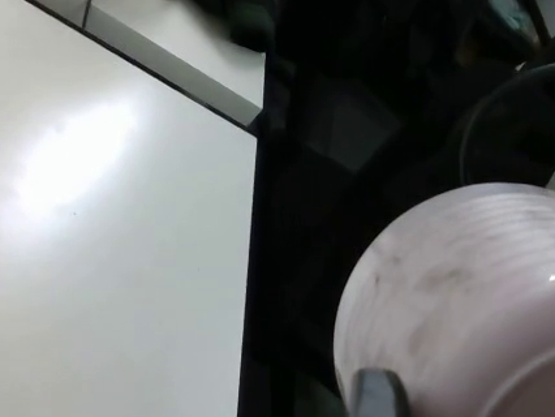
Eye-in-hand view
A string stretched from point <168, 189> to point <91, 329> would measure 7.8 in.
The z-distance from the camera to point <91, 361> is 22.1 in.
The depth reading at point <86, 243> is 24.9 in.
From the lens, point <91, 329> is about 22.9 in away.
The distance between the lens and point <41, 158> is 26.2 in.
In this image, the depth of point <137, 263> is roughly 25.7 in.
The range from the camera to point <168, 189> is 29.3 in.
